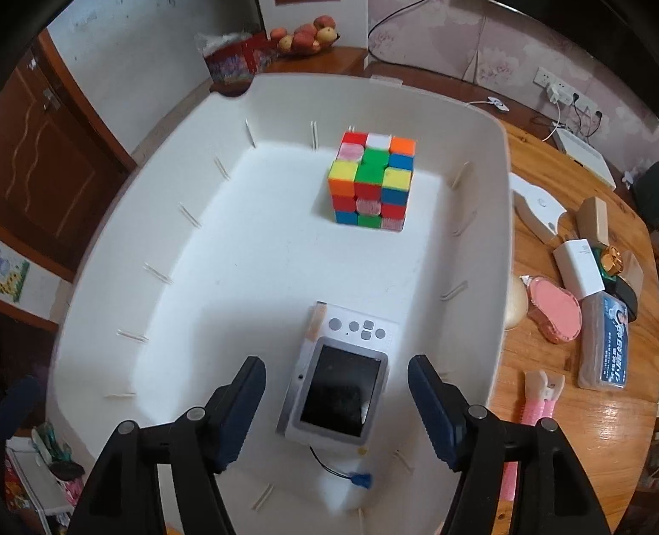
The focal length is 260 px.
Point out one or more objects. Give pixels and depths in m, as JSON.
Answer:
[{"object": "white bin", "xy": [120, 255], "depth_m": 0.148}]

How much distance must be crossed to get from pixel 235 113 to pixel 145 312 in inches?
7.92

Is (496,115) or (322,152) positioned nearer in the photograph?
(322,152)

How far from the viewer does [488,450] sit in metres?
0.05

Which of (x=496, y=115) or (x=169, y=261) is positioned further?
(x=496, y=115)

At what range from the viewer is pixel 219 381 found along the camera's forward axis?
0.554 feet

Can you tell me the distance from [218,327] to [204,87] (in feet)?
7.49

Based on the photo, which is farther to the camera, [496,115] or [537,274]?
[496,115]

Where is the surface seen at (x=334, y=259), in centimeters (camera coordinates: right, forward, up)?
(0.4, 20.0, 0.6)

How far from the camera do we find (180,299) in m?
0.20

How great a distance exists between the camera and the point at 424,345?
0.548 ft

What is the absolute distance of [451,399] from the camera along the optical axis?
0.07m

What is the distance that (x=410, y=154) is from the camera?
0.551 feet

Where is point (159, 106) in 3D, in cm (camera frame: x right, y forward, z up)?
(-121.5, 132.1, 118.9)

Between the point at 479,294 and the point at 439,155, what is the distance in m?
0.14

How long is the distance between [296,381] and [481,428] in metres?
0.11

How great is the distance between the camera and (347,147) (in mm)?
175

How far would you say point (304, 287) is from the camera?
0.19 m
